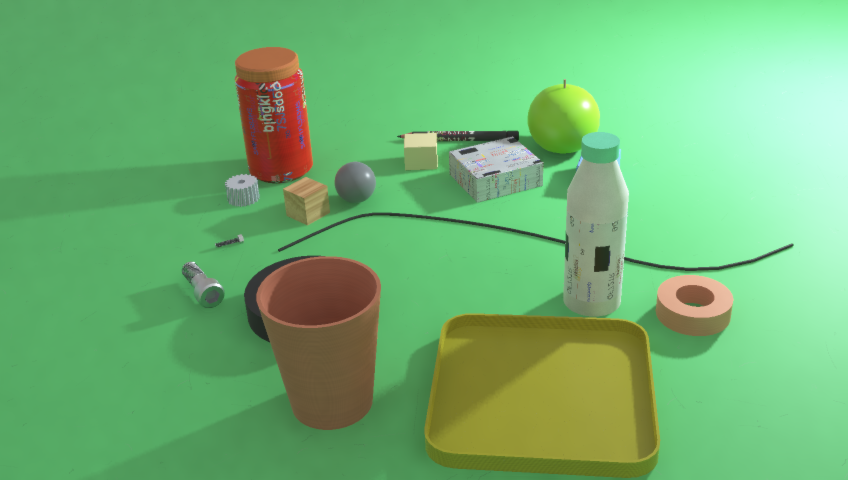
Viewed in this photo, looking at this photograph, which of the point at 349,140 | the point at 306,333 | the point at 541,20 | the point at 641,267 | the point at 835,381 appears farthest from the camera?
the point at 541,20

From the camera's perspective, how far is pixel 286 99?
103.3 centimetres

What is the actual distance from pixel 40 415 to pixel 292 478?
21.9 cm

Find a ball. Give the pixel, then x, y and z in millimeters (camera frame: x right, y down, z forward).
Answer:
[355,182], at (-69, -58, 1013)

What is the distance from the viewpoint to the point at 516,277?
2.995 feet

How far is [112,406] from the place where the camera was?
78.6cm

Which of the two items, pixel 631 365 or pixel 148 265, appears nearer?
pixel 631 365

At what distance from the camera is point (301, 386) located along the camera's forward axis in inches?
28.63

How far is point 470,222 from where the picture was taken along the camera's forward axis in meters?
0.993

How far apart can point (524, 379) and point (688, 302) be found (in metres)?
0.180

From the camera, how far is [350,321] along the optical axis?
2.269 feet

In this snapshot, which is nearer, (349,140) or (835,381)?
(835,381)

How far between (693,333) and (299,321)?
0.324 metres

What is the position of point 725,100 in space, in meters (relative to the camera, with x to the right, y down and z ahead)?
(0.366, -0.169, 1.214)

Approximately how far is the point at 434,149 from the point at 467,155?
0.141 ft

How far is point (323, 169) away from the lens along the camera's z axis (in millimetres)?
1108

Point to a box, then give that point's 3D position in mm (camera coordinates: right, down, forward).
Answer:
(495,169), at (74, -72, 1029)

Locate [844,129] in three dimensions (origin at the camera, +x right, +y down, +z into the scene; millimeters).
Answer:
(477, -125, 1135)

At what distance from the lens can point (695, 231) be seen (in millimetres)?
966
